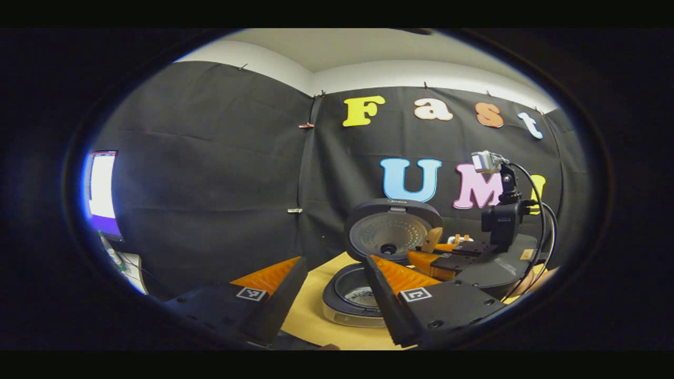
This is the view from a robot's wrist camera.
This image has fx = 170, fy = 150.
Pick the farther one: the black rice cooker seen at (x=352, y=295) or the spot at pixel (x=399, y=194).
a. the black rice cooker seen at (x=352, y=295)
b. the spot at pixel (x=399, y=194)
b
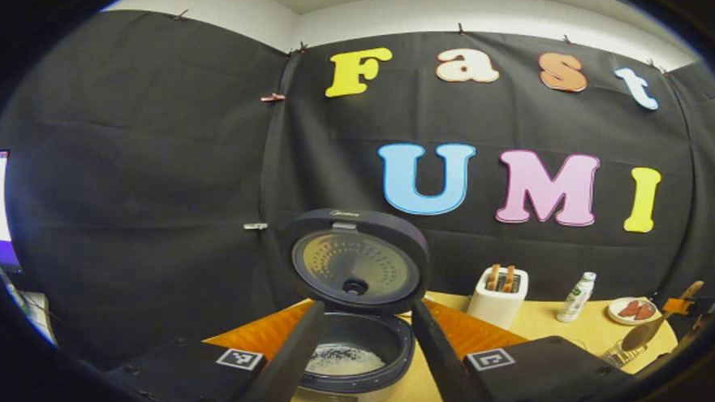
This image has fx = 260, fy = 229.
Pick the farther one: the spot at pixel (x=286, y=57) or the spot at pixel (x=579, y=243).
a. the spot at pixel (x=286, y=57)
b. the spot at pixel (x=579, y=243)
a
